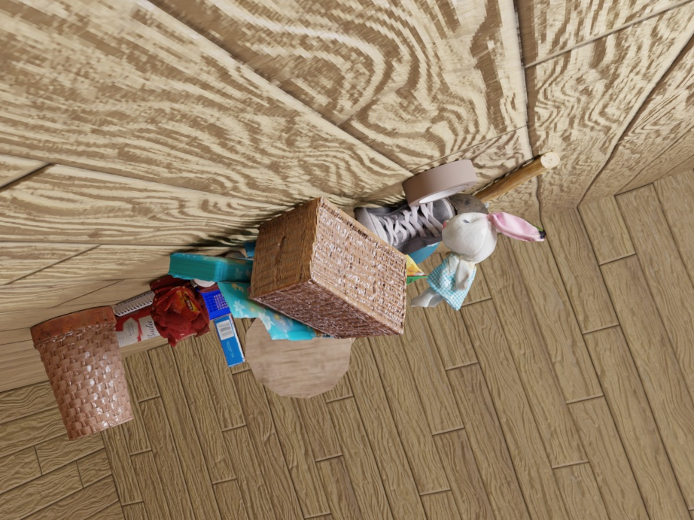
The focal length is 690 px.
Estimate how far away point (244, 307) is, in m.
0.91
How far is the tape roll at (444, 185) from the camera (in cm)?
91.5
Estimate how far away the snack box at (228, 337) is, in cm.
126.4
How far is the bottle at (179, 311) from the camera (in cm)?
111.1
